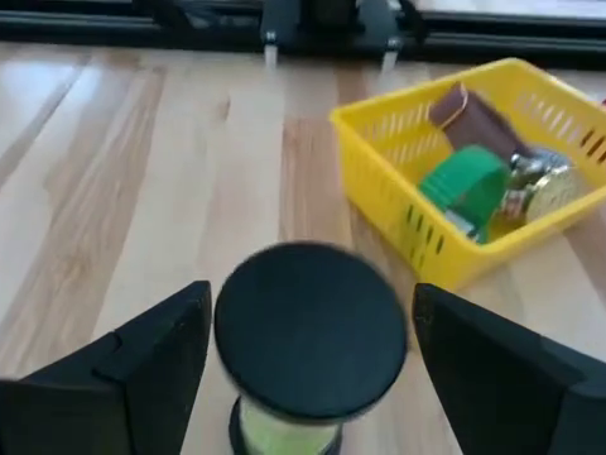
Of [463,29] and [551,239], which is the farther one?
[463,29]

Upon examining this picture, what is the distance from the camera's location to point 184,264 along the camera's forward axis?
0.222 meters

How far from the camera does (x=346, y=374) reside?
0.280 feet

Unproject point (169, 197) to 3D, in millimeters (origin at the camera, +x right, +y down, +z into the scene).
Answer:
(-85, -19, 255)

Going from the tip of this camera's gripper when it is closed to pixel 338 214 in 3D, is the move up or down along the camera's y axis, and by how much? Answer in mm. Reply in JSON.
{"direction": "up", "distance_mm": 27}

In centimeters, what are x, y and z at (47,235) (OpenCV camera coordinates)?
(-14.8, 0.5, 22.7)

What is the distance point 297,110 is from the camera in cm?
32.8

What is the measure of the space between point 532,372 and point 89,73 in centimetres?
38.8

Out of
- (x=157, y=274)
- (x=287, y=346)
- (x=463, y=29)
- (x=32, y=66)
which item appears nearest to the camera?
(x=287, y=346)

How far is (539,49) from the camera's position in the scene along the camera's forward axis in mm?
391

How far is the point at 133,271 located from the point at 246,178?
9.6cm

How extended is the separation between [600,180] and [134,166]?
29.1cm

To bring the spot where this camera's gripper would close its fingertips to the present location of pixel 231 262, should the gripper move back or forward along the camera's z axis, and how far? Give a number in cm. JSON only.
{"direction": "forward", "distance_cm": 11.7}

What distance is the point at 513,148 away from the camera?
0.236 metres

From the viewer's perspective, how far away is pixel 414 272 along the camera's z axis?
23.3cm

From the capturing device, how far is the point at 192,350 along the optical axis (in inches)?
3.42

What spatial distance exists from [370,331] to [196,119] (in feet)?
0.860

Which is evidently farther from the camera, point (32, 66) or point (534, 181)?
point (32, 66)

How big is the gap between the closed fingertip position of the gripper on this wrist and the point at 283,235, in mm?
134

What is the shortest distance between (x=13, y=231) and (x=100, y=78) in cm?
17.2

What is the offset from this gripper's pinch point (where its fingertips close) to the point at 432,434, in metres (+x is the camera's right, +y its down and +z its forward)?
(0.052, 0.069, 0.067)

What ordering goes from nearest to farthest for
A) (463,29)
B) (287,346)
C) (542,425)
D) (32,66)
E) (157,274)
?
(542,425) → (287,346) → (157,274) → (32,66) → (463,29)

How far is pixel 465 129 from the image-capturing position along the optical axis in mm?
241

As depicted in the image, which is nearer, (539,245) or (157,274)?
(157,274)

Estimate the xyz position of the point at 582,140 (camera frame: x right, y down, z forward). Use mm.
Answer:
(171, -53, 263)

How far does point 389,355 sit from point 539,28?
1.476 feet

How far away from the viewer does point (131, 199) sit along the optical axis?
0.825 feet
